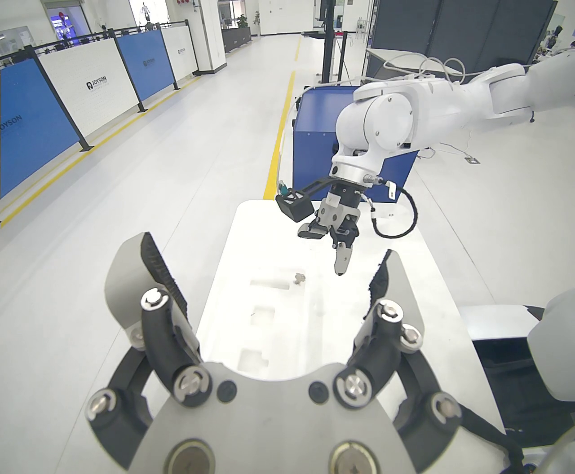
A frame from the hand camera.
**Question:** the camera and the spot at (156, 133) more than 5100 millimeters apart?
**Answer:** no

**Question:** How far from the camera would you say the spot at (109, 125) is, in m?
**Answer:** 3.282

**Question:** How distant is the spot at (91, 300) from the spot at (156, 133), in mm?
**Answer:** 2542

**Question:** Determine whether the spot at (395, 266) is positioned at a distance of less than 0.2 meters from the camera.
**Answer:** yes

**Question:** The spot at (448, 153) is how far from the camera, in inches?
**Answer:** 87.5

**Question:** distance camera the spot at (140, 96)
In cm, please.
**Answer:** 358.3

